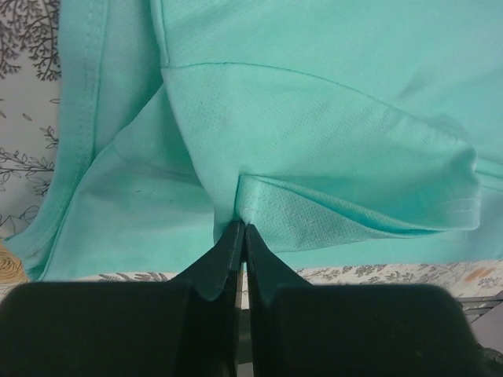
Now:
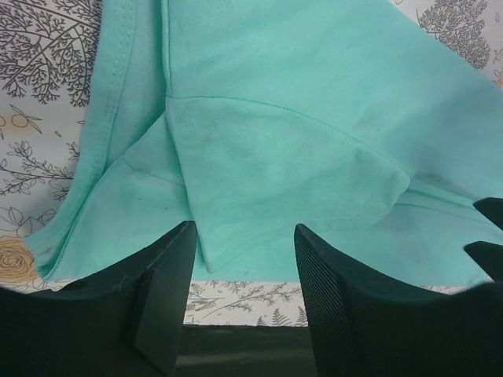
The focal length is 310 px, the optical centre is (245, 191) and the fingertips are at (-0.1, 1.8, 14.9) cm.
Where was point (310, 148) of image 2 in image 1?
[346, 126]
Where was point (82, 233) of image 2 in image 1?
[72, 233]
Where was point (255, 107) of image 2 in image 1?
[279, 76]
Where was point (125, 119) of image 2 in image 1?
[111, 95]
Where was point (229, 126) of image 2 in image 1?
[248, 101]
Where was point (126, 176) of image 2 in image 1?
[118, 166]
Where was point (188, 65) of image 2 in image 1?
[189, 20]
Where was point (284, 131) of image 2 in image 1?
[315, 107]
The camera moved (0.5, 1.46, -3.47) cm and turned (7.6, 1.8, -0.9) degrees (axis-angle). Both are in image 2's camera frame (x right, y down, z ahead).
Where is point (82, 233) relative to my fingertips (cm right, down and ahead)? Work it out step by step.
Same point in image 1: (72, 233)
Lens distortion: small
With the camera's turn undone = (72, 233) rotated by (-7.6, -1.8, 0.9) degrees = (53, 274)
Parallax in y = 274 - 233 = 41 px
Pixels from centre = 274 - 191 = 83 px
Depth = (focal length * move down - pixels from centre * move ahead) / parallax = (310 * 1.46 - 83 * (-3.47)) / 41 = (452.6 - (-288.01)) / 41 = 740.61 / 41 = 18.1 cm
Right of the camera ≈ -9.7 cm
Down from the camera ≈ 2.5 cm
Offset = (right, down, depth) - fingertips = (-9.7, 2.5, 18.1) - (-0.1, 1.8, 14.9) = (-9.6, 0.7, 3.2) cm
Between the fingers? no
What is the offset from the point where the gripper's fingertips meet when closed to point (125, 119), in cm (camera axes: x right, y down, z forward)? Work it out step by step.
Same point in image 1: (111, 95)
Lens distortion: small
With the camera's turn undone = (111, 95) rotated by (-7.6, -1.8, 0.9) degrees = (105, 135)
Parallax in x = 105 - 125 = -20 px
Pixels from centre = 105 - 245 = -140 px
Depth = (focal length * move right - pixels from centre * move ahead) / parallax = (310 * 0.5 - (-140) * (-3.47)) / (-20) = (155 - 485.8) / (-20) = -330.8 / (-20) = 16.5 cm
Right of the camera = (x - centre x) * depth / focal length = (125 - 245) * 16.5 / 310 = -6.4 cm
Down from the camera = (y - centre y) * depth / focal length = (119 - 191) * 16.5 / 310 = -3.8 cm
Offset = (right, down, depth) - fingertips = (-6.4, -3.8, 16.5) - (-0.1, 1.8, 14.9) = (-6.3, -5.6, 1.6) cm
Between the fingers? no
